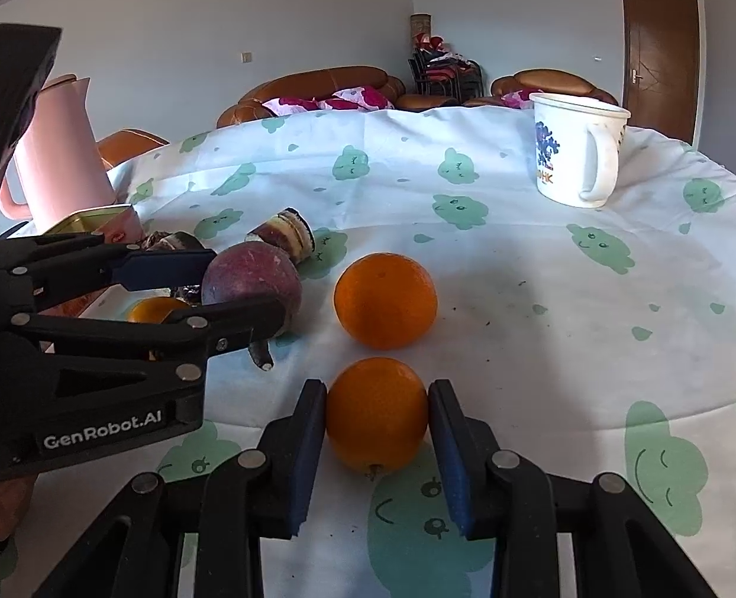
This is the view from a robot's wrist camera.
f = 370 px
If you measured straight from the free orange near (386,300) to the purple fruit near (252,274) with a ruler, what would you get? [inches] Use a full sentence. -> The distance separating the free orange near (386,300) and the purple fruit near (252,274) is roughly 2.3 inches.
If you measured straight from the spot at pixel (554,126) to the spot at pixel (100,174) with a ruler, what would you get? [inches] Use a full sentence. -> The distance separating the spot at pixel (554,126) and the spot at pixel (100,174) is roughly 22.1 inches.
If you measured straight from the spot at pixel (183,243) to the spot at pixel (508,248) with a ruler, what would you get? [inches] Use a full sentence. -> The distance separating the spot at pixel (183,243) and the spot at pixel (508,248) is roughly 8.7 inches.
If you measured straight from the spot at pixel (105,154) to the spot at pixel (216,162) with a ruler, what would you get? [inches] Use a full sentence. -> The distance separating the spot at pixel (105,154) and the spot at pixel (216,162) is roughly 46.6 inches.
